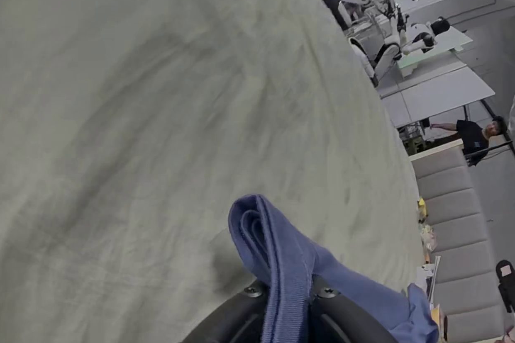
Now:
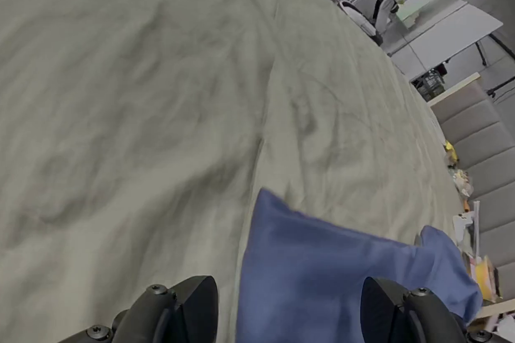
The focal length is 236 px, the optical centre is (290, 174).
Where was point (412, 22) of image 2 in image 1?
[409, 72]
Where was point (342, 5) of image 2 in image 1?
[350, 42]
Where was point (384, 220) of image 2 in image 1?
[386, 276]
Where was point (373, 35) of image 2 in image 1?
[371, 77]
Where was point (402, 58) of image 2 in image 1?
[391, 104]
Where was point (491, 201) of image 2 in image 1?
[451, 257]
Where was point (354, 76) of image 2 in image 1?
[374, 145]
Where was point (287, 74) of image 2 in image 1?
[349, 155]
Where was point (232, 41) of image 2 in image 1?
[322, 123]
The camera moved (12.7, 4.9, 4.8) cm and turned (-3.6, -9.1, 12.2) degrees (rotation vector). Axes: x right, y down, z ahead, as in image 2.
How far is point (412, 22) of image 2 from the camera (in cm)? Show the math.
Same point in image 1: (409, 72)
Lens distortion: too large to triangulate
Depth ≈ 289.8 cm
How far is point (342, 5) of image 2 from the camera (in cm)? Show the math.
Same point in image 1: (350, 42)
Lens distortion: too large to triangulate
Depth ≈ 237.2 cm
